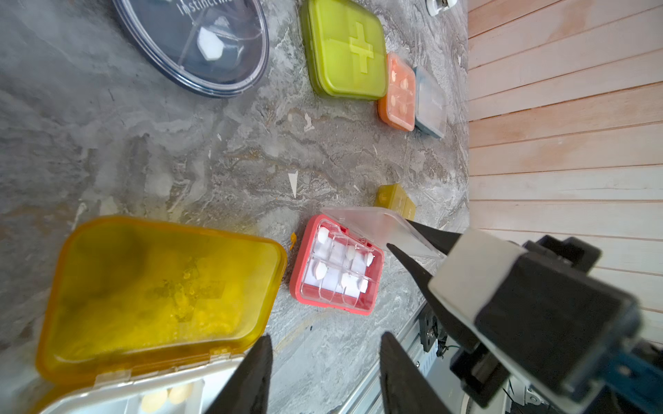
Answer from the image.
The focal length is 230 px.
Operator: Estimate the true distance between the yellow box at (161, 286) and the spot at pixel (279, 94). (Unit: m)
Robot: ~0.138 m.
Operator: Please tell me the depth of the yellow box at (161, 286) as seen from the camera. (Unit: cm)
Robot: ~12.3 cm.
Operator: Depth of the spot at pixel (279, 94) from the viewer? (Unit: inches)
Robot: ~6.8 in.
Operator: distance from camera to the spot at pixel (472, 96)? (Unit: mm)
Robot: ~608 mm.
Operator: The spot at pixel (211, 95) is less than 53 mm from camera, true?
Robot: No.
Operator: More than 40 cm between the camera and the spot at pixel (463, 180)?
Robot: Yes.
